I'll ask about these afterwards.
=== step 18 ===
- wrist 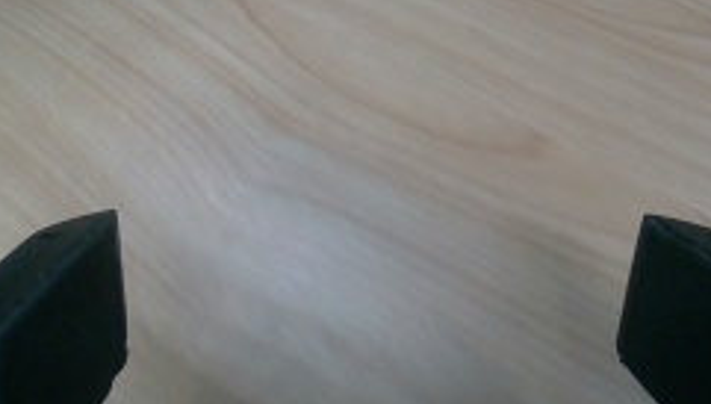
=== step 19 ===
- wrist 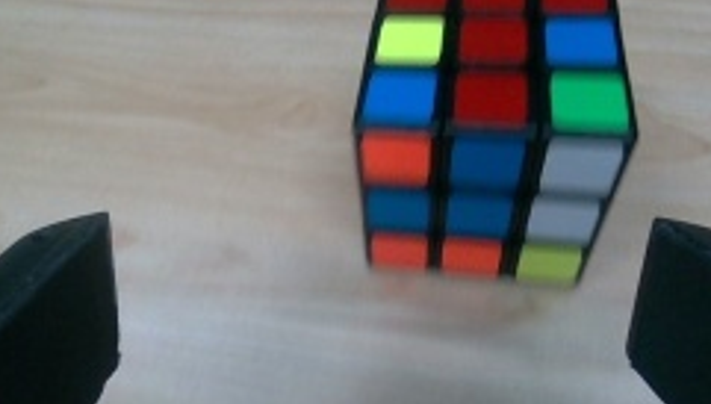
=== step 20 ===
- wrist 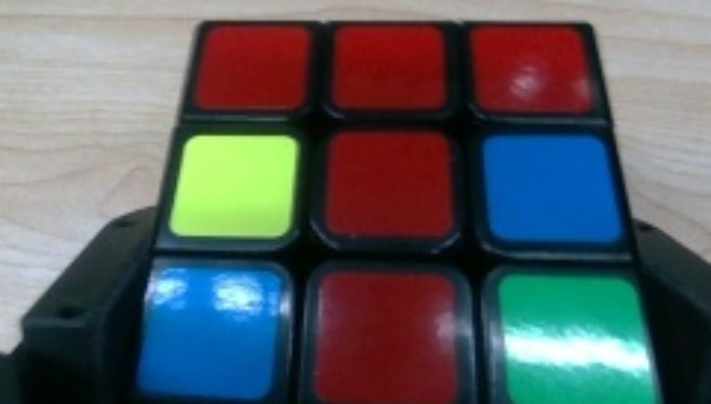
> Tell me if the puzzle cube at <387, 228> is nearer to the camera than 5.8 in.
Yes
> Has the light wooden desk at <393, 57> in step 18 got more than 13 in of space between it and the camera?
No
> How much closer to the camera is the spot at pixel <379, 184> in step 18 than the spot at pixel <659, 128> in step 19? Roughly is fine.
2 in
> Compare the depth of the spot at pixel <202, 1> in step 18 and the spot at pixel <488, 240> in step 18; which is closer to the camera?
The spot at pixel <488, 240> in step 18
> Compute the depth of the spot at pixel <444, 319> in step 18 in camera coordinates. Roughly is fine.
Approx. 5 in
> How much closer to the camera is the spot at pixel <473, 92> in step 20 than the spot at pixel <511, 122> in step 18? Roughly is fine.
3 in
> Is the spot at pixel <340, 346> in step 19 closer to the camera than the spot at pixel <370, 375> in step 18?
No
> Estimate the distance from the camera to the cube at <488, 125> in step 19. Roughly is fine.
Approx. 5 in
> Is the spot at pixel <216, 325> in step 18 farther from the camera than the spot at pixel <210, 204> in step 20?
Yes
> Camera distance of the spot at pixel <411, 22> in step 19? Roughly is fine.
Approx. 6 in
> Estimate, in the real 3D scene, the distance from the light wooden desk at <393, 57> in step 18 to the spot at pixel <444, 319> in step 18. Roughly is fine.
Approx. 3 in
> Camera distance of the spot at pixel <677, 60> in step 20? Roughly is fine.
Approx. 6 in
